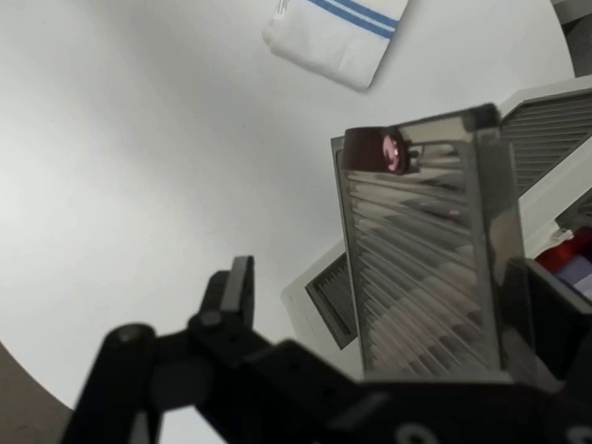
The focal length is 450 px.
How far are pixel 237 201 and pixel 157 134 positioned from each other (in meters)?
0.136

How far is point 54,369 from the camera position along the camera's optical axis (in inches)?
24.91

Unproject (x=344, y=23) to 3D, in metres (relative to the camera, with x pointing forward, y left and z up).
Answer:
(0.586, -0.062, 0.256)

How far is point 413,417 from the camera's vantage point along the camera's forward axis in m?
0.076

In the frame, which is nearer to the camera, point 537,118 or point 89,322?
point 537,118

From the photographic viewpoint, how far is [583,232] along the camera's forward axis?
33.5 centimetres

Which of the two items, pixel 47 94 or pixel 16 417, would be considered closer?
pixel 47 94

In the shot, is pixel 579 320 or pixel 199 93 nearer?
pixel 579 320

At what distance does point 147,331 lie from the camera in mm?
109

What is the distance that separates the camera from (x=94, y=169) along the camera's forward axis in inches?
23.32

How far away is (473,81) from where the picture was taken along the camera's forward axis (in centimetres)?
64.4

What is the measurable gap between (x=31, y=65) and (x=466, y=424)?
643mm

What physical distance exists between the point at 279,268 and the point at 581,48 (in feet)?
3.742

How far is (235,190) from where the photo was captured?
0.620 m

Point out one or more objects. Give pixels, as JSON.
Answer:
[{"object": "door", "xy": [420, 278]}]

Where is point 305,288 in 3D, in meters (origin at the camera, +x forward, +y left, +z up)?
(0.590, -0.012, -0.087)

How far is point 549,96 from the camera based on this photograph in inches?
21.70

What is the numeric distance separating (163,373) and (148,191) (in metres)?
0.533
